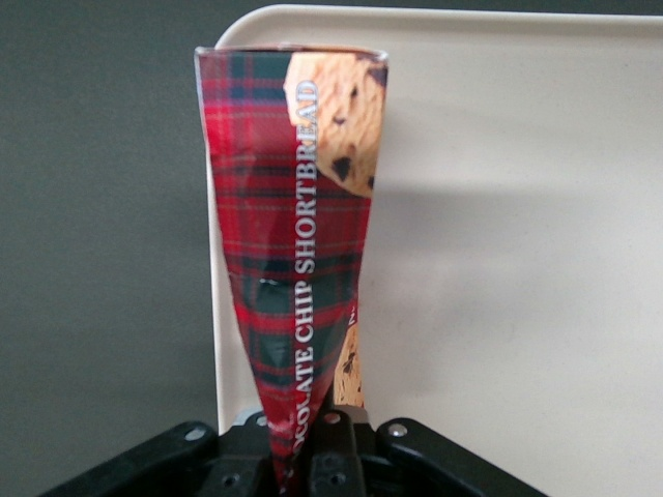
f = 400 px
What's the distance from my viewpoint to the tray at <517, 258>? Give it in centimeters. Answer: Close to 20.0 cm.
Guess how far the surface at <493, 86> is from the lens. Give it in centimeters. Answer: I'd estimate 18.3 cm.
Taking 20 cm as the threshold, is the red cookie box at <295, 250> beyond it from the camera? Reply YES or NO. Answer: NO.
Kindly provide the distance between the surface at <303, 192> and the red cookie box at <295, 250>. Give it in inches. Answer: It's about 0.5 in.
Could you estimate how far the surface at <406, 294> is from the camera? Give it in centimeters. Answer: Somewhere near 20.4 cm.
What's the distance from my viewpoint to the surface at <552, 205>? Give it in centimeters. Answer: Estimated at 19.4 cm.
